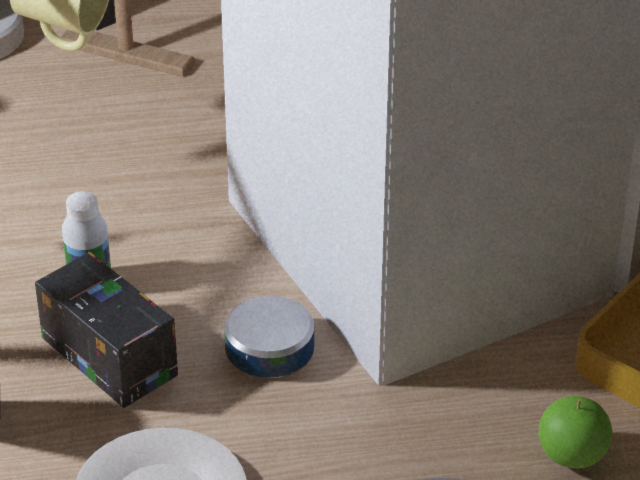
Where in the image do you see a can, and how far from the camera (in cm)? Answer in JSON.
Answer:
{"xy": [269, 336], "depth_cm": 175.7}

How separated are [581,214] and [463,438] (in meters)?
0.239

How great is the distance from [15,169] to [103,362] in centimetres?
36.3

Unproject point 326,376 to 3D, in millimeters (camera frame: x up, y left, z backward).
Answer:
(-128, -6, -1767)

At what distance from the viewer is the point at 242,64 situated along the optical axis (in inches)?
71.22

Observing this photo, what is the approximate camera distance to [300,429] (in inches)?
67.50

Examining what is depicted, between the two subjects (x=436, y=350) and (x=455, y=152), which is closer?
(x=455, y=152)

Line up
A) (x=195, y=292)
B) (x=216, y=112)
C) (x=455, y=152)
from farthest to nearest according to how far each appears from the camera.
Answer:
(x=216, y=112)
(x=195, y=292)
(x=455, y=152)

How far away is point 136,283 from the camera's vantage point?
186.7 centimetres

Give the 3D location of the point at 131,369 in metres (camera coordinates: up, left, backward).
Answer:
(-0.118, 0.172, -1.712)

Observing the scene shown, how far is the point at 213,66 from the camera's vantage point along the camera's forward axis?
2151 mm

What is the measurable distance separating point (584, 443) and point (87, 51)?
2.716ft

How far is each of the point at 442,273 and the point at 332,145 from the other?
0.508 feet

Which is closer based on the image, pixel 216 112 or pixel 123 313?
pixel 123 313

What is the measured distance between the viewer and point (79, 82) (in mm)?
2127

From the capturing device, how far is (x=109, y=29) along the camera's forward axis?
7.245 feet

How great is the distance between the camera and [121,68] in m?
2.148

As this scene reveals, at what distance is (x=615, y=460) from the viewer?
5.531 feet
